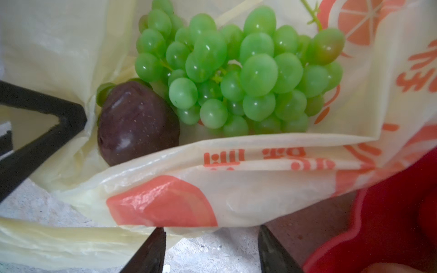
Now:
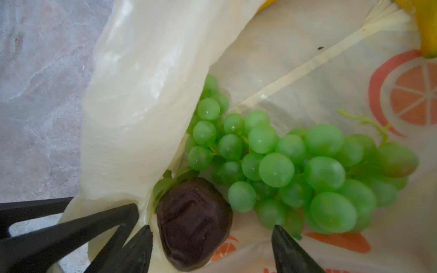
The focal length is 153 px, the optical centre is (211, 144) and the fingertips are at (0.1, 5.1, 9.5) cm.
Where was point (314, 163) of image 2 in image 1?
[244, 40]
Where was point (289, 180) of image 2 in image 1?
[223, 58]
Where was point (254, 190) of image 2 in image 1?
[196, 90]
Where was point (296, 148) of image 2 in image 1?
[232, 32]
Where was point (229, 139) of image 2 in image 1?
[175, 45]
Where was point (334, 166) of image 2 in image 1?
[261, 35]
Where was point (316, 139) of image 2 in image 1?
[249, 21]
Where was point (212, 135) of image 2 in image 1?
[159, 44]
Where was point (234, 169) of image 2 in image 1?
[180, 74]
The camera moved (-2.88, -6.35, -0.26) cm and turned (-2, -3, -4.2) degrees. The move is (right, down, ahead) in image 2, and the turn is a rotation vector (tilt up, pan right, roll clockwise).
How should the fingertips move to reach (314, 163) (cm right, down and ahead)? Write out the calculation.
In image 1: (244, 40)
Lens distortion: small
Corrected for the turn = (244, 40) rotated by (2, 3, 4.2) degrees = (261, 34)
Shift in y = 34 - 163 = -129 px
Pixels from centre = 34 - 144 = -110 px
Depth = (focal length · move down - pixels from centre · move ahead) / shift = (153 · (-6.35) - (-110) · (-0.26)) / (-129) = (-971.55 - 28.6) / (-129) = -1000.15 / (-129) = 7.8 cm
Right of the camera = (x - centre x) · depth / focal length = (314 - 211) · 7.8 / 153 = 5.3 cm
Down from the camera = (y - centre y) · depth / focal length = (163 - 144) · 7.8 / 153 = 1.0 cm
From the fingertips = (right, down, depth) - fingertips = (5.3, 1.0, 7.8) - (0.1, 5.1, 9.5) = (5.2, -4.1, -1.7) cm
Is that point where the fingertips would close? no
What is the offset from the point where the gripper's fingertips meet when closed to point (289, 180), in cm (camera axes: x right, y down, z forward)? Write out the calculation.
In image 1: (223, 58)
Lens distortion: small
Corrected for the turn = (223, 58) rotated by (2, 3, 4.2) degrees = (238, 52)
Shift in y = 52 - 180 = -128 px
Pixels from centre = 52 - 144 = -92 px
Depth = (focal length · move down - pixels from centre · move ahead) / shift = (153 · (-6.35) - (-92) · (-0.26)) / (-128) = (-971.55 - 23.92) / (-128) = -995.47 / (-128) = 7.8 cm
Right of the camera = (x - centre x) · depth / focal length = (289 - 211) · 7.8 / 153 = 4.0 cm
Down from the camera = (y - centre y) · depth / focal length = (180 - 144) · 7.8 / 153 = 1.8 cm
From the fingertips = (right, down, depth) - fingertips = (4.0, 1.8, 7.8) - (0.1, 5.1, 9.5) = (3.9, -3.3, -1.7) cm
Is that point where the fingertips would close? no
